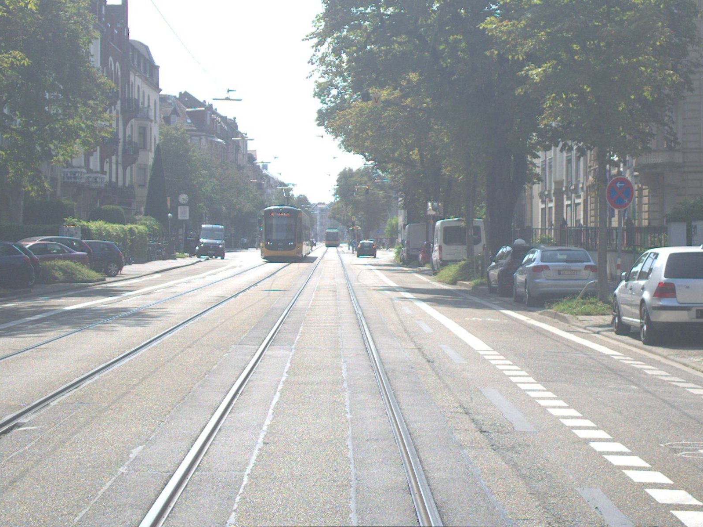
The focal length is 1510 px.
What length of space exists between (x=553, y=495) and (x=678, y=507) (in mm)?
729

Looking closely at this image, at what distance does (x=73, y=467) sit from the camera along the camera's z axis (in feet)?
31.6

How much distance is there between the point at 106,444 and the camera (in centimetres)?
1063

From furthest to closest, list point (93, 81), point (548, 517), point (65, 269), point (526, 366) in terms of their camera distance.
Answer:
1. point (65, 269)
2. point (93, 81)
3. point (526, 366)
4. point (548, 517)

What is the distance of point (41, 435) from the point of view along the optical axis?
36.6 ft

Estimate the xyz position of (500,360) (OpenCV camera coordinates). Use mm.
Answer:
(1833, 1185, 18558)

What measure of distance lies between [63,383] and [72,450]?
4.65 m

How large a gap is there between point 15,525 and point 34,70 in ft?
138

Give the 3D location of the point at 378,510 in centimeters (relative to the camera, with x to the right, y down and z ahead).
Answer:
(15, 135, 829)

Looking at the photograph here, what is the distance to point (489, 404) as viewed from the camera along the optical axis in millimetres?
13746

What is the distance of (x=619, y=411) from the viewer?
1351 centimetres

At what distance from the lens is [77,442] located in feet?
35.2

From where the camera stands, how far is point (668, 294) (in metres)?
21.5

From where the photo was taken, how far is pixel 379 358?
18.4 metres

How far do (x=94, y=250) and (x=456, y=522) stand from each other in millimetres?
46419

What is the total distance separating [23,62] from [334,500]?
109ft

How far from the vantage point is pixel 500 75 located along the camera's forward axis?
4262 cm

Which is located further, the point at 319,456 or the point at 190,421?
the point at 190,421

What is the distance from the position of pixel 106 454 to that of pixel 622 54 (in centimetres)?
2001

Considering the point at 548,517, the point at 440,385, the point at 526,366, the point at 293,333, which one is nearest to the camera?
the point at 548,517

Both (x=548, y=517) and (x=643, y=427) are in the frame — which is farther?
(x=643, y=427)

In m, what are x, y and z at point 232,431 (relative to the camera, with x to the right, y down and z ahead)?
(-0.91, 1.28, 11.52)

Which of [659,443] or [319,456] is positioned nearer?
[319,456]
